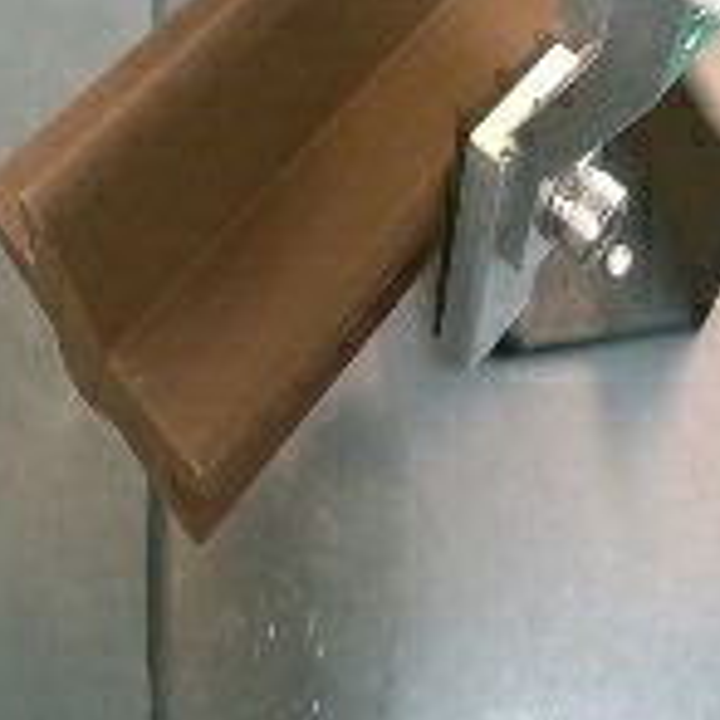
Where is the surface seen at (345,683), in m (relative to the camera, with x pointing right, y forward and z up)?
(-0.005, 0.254, -0.080)

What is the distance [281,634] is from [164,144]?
18.0 centimetres

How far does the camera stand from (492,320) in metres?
0.126

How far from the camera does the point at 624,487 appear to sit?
288 millimetres

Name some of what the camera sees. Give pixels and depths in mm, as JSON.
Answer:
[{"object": "fixture", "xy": [707, 217], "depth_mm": 296}]

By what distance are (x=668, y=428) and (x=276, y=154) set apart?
22.5 centimetres

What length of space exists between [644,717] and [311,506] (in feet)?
0.404

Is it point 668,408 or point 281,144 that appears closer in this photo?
point 281,144

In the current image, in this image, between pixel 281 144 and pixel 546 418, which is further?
pixel 546 418

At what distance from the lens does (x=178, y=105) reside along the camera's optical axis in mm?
106

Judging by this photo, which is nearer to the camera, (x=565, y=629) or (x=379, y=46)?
(x=379, y=46)

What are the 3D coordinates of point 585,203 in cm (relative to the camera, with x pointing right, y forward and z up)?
(3.1, 10.7, 1.6)

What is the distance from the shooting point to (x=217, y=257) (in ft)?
0.387

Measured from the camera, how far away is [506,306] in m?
0.127

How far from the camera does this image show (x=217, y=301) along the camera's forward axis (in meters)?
0.114

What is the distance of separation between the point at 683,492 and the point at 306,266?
218 millimetres

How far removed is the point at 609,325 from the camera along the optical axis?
0.312 m

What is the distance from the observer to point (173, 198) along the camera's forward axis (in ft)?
0.361
